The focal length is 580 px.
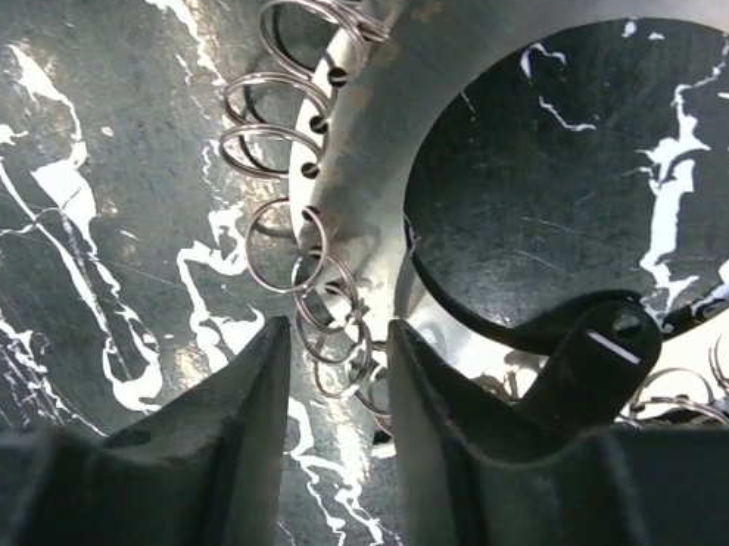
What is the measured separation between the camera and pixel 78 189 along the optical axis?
0.145m

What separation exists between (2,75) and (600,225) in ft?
0.471

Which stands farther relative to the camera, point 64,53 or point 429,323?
point 429,323

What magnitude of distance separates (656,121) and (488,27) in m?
0.041

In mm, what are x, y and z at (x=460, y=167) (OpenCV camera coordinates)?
(22, -24, 131)

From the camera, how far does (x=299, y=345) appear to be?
169mm

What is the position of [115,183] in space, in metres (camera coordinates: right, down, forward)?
(-0.063, -0.023, 0.143)

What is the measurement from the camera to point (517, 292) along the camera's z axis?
15.0 centimetres

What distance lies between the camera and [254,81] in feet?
0.405

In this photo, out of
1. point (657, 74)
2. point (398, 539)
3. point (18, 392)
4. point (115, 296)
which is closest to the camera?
point (657, 74)

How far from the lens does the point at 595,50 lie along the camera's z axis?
0.113 m

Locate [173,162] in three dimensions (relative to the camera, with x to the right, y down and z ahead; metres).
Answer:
(-0.047, -0.027, 0.138)

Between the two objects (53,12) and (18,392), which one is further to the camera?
(18,392)

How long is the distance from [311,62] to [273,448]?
0.078 meters

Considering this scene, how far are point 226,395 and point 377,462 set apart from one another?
11.8 cm

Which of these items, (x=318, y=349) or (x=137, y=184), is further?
(x=318, y=349)

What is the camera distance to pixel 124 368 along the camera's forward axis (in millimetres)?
184

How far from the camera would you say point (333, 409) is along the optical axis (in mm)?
185

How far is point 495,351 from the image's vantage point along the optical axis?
159mm

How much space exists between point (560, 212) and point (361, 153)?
0.048 metres

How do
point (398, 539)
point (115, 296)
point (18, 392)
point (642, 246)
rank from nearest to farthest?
1. point (642, 246)
2. point (115, 296)
3. point (18, 392)
4. point (398, 539)

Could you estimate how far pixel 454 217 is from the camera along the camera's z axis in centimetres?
13.9
